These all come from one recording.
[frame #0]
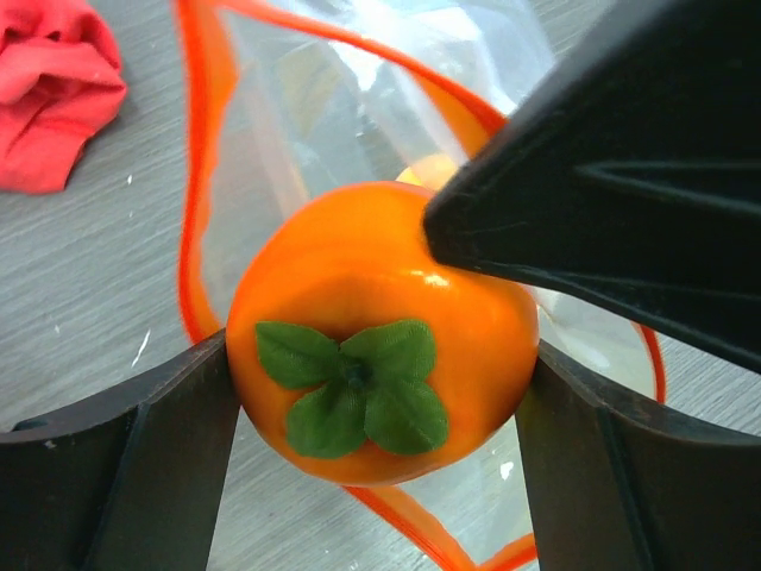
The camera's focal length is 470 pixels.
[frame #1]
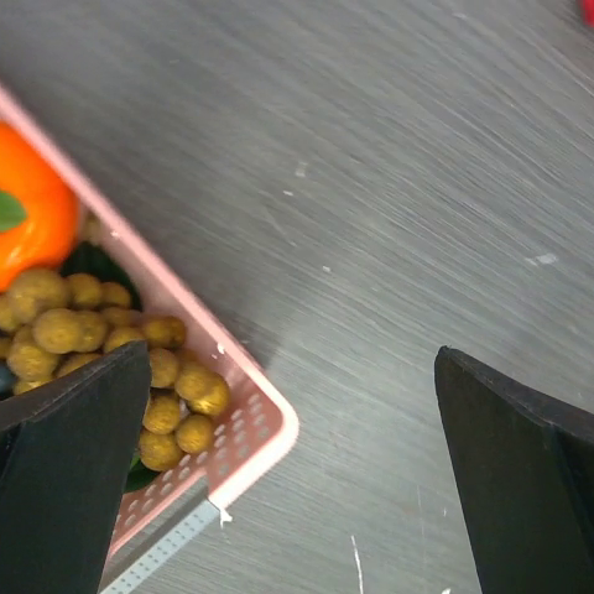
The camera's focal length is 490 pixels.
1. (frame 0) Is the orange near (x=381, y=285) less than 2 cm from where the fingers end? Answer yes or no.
No.
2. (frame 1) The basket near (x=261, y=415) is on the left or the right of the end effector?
Left, as far as I can tell.
